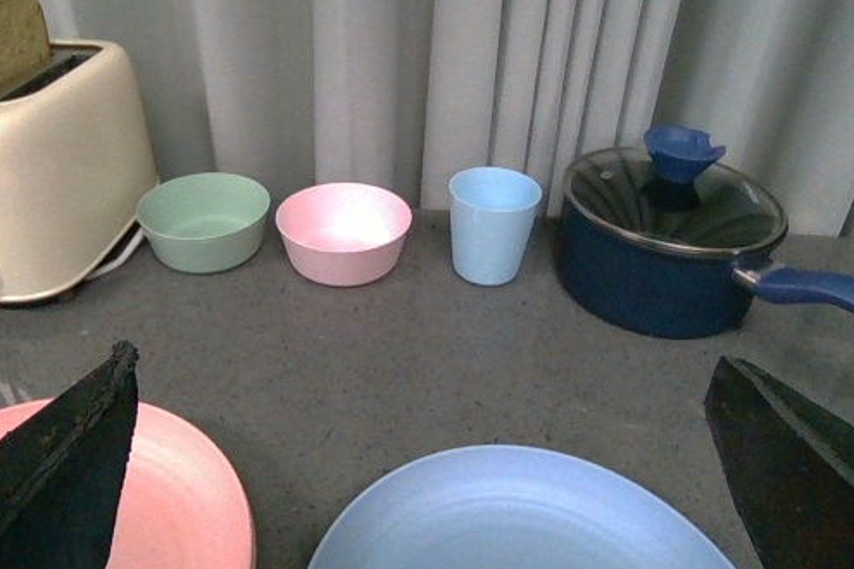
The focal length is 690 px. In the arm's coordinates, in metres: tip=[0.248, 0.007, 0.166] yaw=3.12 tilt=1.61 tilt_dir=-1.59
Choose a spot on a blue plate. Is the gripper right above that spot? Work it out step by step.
Blue plate: at (473, 537)
Where the gripper would land: below the image
Offset right in the image ≈ 0.044 m
Offset up in the image ≈ 0.171 m
Image right, in the arm's axes = (cos(yaw), sin(yaw)) = (cos(3.12), sin(3.12)) = (-1.000, 0.022)
Image up, in the arm's axes = (-sin(yaw), cos(yaw)) = (-0.022, -1.000)
Move = offset right * image right + offset up * image up = 0.044 * (-1.000, 0.022) + 0.171 * (-0.022, -1.000) = (-0.048, -0.170) m
Target = tip + move = (0.248, 0.007) + (-0.048, -0.170) = (0.200, -0.163) m
Distance to move = sqrt((-0.048)^2 + (-0.170)^2) = 0.177 m
Lined up (within 0.02 m)? 0.177 >= 0.02, so no
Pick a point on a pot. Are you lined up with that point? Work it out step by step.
Pot: at (668, 235)
Where the gripper would land: below the image
Offset right in the image ≈ 0.204 m
Offset up in the image ≈ 0.352 m
Image right, in the arm's axes = (cos(yaw), sin(yaw)) = (cos(3.12), sin(3.12)) = (-1.000, 0.022)
Image up, in the arm's axes = (-sin(yaw), cos(yaw)) = (-0.022, -1.000)
Move = offset right * image right + offset up * image up = 0.204 * (-1.000, 0.022) + 0.352 * (-0.022, -1.000) = (-0.212, -0.348) m
Target = tip + move = (0.248, 0.007) + (-0.212, -0.348) = (0.036, -0.341) m
Distance to move = sqrt((-0.212)^2 + (-0.348)^2) = 0.407 m
Lined up (within 0.02 m)? 0.407 >= 0.02, so no
